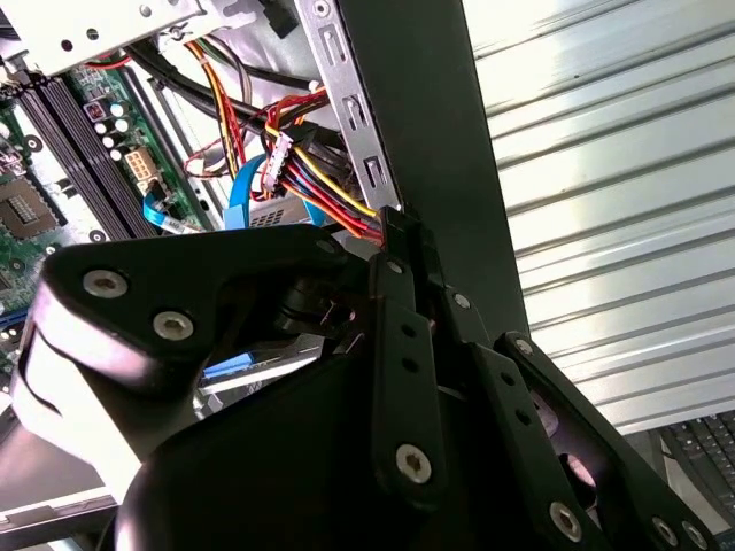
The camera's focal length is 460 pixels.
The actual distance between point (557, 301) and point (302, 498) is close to 388 mm.
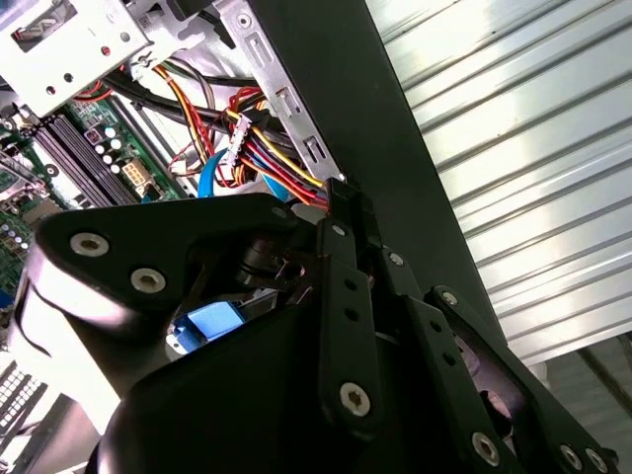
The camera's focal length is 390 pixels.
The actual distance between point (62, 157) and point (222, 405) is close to 335 mm.
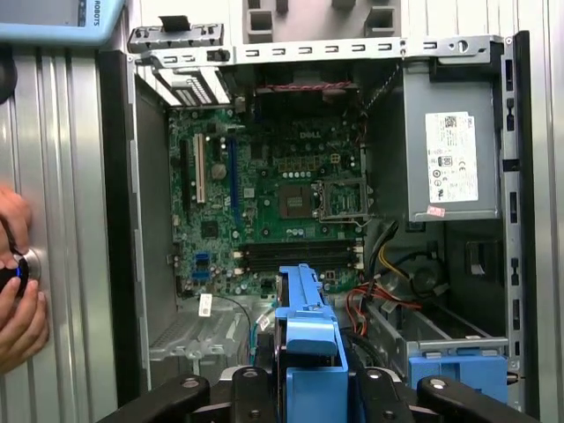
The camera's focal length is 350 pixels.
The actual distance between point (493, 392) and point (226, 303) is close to 302 mm.
